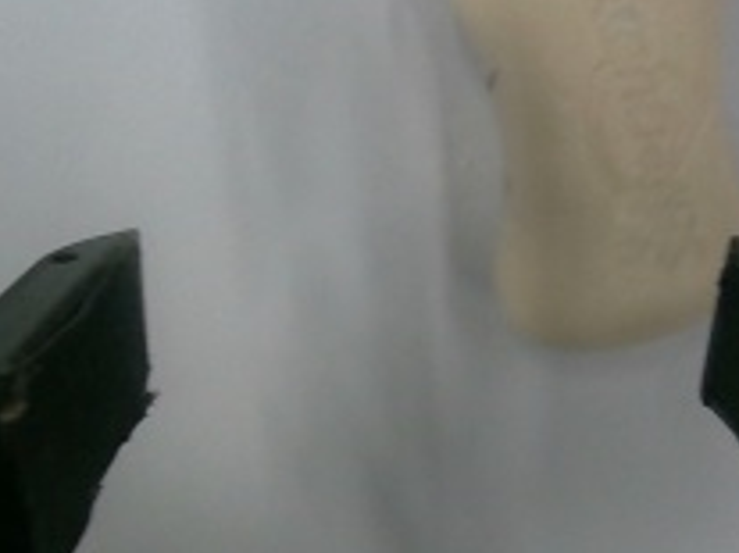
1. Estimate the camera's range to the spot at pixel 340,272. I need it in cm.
17.0 centimetres.
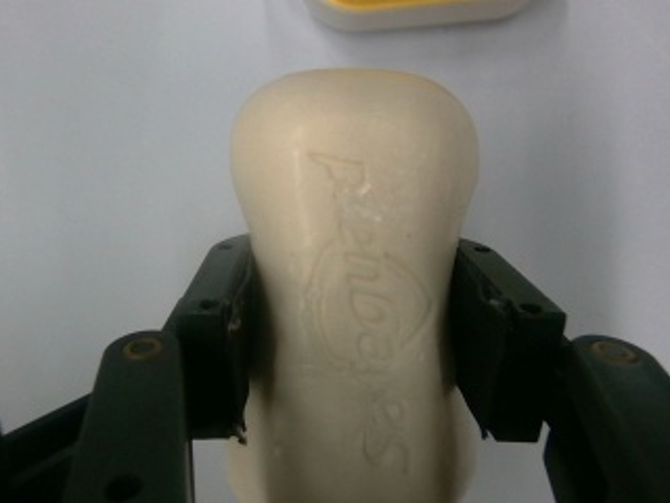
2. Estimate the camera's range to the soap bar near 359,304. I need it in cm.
7.1 centimetres.
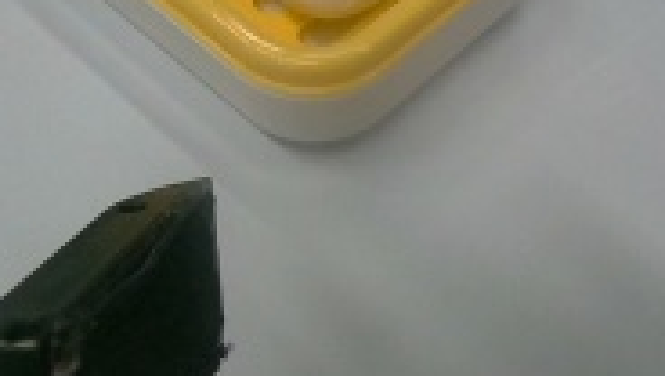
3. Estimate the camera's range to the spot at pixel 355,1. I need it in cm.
19.3 centimetres.
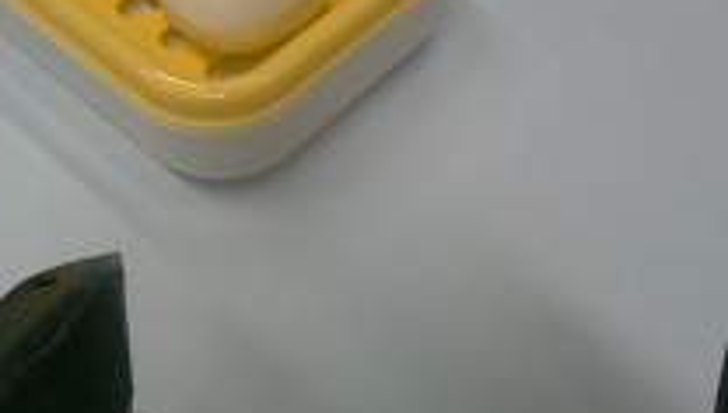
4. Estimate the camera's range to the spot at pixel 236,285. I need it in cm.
17.9 centimetres.
